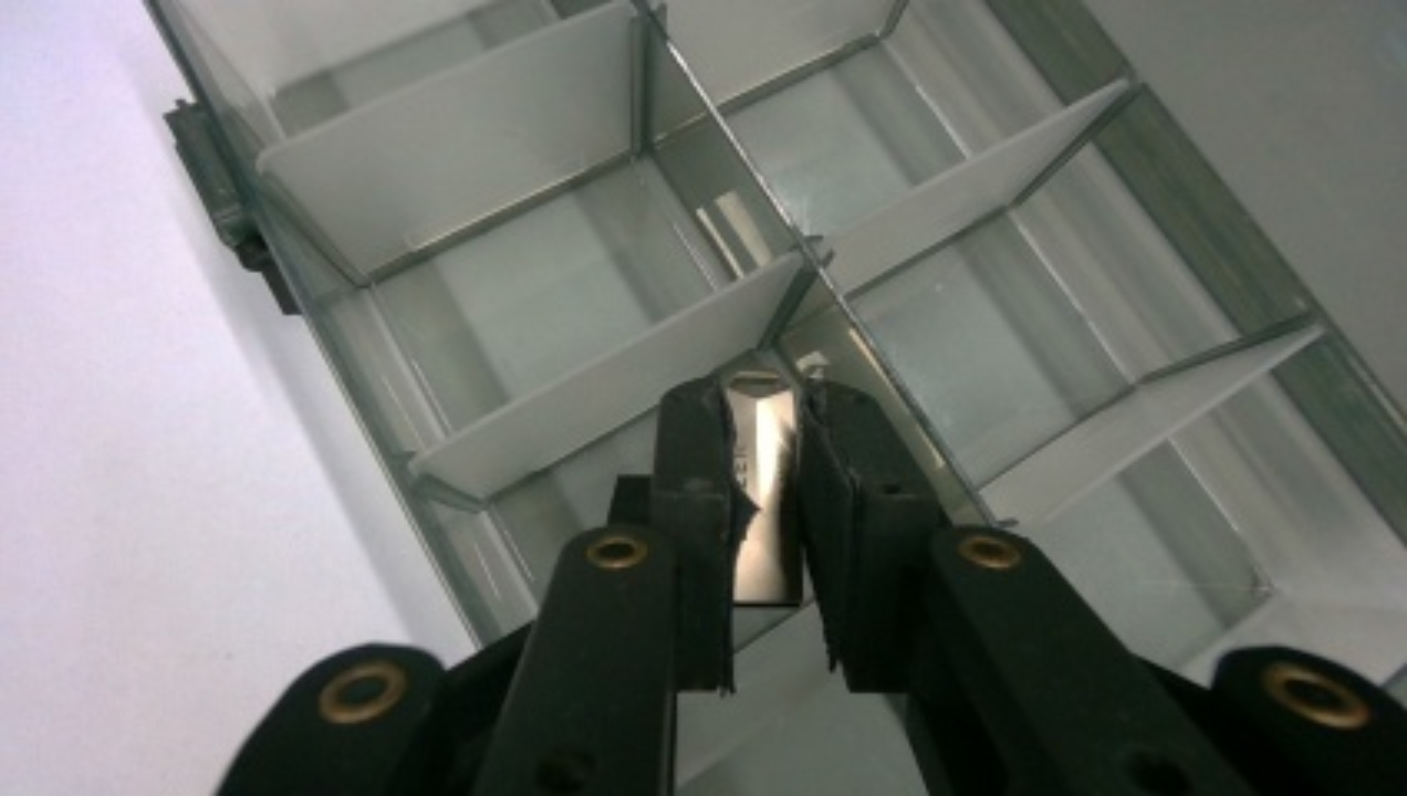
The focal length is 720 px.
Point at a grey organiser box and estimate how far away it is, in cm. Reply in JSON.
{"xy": [582, 200], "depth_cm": 14.6}
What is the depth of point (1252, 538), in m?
0.142
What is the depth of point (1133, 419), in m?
0.116
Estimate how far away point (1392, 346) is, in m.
0.153
